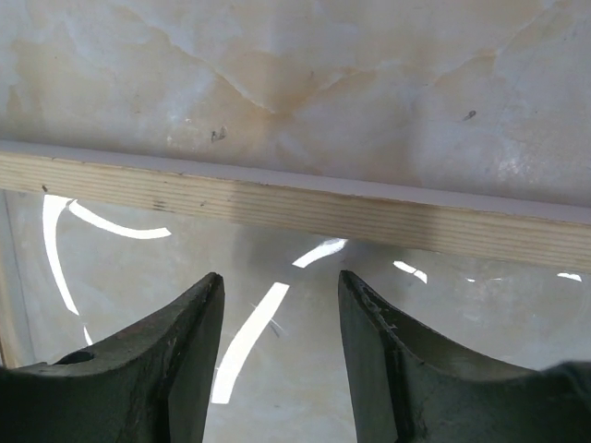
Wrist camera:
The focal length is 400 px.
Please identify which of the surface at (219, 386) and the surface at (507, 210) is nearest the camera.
The surface at (507, 210)
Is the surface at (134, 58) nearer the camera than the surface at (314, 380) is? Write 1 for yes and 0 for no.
1
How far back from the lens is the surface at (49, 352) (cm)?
20.5 cm
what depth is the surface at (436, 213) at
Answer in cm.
11.9 cm
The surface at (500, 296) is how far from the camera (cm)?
14.3 cm
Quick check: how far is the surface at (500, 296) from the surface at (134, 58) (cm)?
15.9 cm
